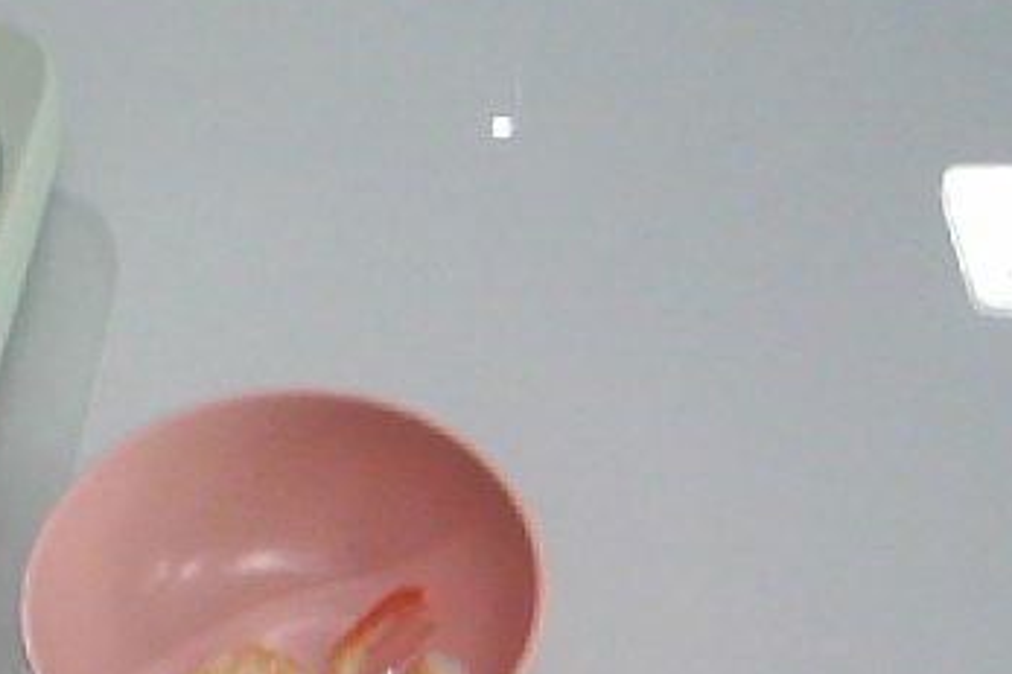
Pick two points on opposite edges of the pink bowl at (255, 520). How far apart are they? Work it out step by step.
Physical size ~ 13.3 cm
Edges: (21, 599), (540, 599)
Size in the image = 540 - 21 = 519 px
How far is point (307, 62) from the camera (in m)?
0.60
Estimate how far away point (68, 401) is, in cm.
48.9
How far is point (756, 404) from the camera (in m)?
0.48
